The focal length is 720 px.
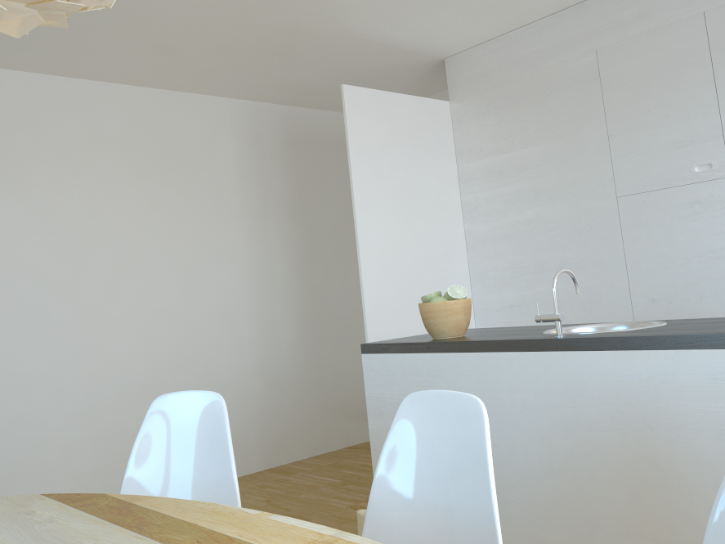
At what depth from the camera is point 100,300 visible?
4.52 metres

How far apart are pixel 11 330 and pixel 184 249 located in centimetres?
122

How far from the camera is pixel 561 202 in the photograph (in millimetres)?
4279

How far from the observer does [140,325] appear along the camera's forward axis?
468 centimetres

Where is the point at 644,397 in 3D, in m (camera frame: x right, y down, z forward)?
(0.79, 0.35, 2.08)

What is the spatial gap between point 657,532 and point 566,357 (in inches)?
20.8

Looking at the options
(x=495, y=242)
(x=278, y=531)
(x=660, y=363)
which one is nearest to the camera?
(x=278, y=531)

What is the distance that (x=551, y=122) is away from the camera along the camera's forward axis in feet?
14.1

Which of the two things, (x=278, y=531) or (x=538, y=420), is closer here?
(x=278, y=531)

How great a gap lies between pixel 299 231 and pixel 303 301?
1.77 feet

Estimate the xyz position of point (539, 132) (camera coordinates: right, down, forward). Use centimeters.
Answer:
(107, -85, 436)

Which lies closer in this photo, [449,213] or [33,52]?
[33,52]

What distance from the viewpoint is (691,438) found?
1992 millimetres

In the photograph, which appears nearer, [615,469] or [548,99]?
[615,469]

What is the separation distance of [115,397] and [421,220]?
2.20m

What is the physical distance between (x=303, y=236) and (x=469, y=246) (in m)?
1.44

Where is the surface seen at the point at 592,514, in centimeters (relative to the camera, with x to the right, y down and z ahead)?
(69, 72, 223)

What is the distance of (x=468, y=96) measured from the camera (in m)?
4.74

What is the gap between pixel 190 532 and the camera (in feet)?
4.59

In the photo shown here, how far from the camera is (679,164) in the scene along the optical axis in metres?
3.76

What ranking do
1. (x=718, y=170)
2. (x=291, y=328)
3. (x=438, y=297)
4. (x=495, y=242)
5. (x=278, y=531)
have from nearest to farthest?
1. (x=278, y=531)
2. (x=438, y=297)
3. (x=718, y=170)
4. (x=495, y=242)
5. (x=291, y=328)

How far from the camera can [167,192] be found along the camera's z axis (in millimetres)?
4892

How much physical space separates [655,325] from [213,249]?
3.40 meters
